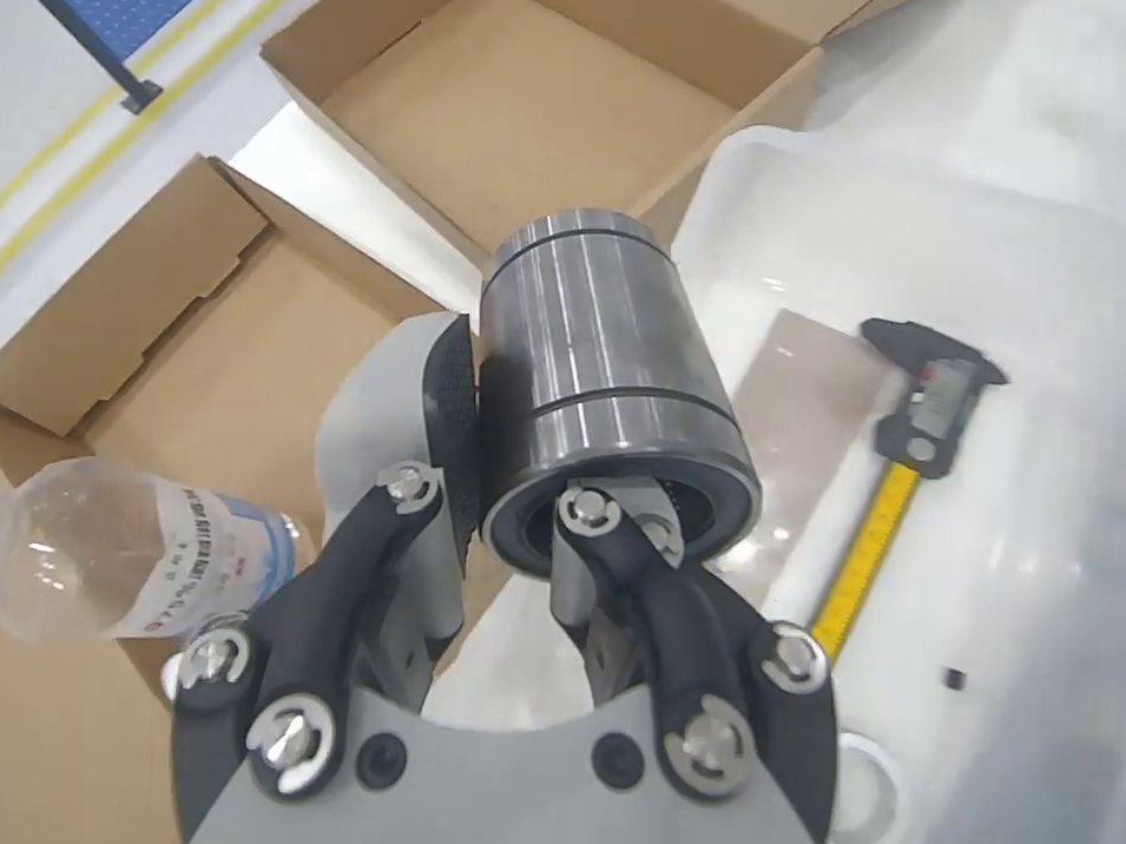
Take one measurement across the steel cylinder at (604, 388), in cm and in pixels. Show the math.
True span ≈ 4.8 cm
Edges: (478, 402), (720, 377)
Apparent span = √((720 - 478)² + (402 - 377)²) = 243 px
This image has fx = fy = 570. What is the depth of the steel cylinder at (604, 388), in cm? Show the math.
Distance = focal length × true span / apparent span = 570 × 4.8 / 243 = 11.3 cm
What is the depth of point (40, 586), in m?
0.18
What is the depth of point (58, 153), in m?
1.88
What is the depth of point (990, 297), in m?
0.27
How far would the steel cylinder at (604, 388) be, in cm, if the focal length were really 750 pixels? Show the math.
Distance = focal length × true span / apparent span = 750 × 4.8 / 243 = 14.8 cm
